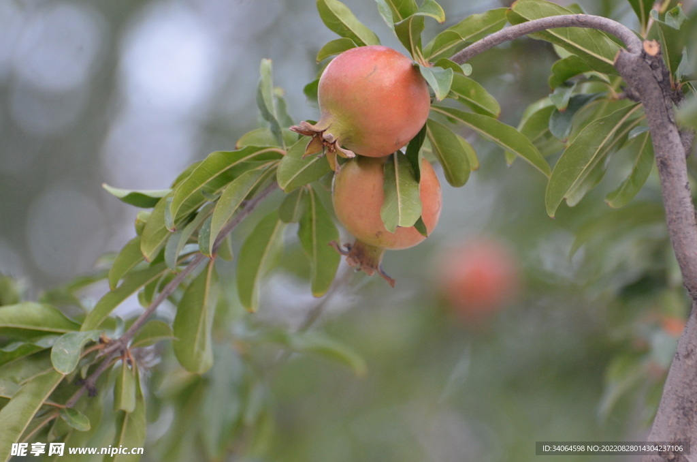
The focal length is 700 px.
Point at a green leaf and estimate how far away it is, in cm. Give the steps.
Location: (499, 135)
Edge pixels: (432, 106), (549, 169)
Size in pixels = sqrt((549 - 432)^2 + (169 - 106)^2) = 133 px
Actual size ≈ 9.2 cm
Depth = focal length * actual size / size in pixels = 700 * 9.2 / 133 = 48.4 cm
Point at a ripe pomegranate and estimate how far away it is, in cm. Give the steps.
Location: (367, 104)
Edge pixels: (306, 148), (417, 69)
Size in pixels = sqrt((417 - 306)^2 + (148 - 69)^2) = 136 px
Actual size ≈ 8.4 cm
Depth = focal length * actual size / size in pixels = 700 * 8.4 / 136 = 43.2 cm
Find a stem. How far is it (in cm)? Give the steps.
Location: (162, 296)
Edge pixels: (65, 405), (274, 181)
Size in pixels = sqrt((274 - 65)^2 + (405 - 181)^2) = 306 px
Actual size ≈ 22.9 cm
Depth = focal length * actual size / size in pixels = 700 * 22.9 / 306 = 52.4 cm
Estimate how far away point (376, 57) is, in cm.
43.1
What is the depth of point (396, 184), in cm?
44.4
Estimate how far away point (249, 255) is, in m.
0.60
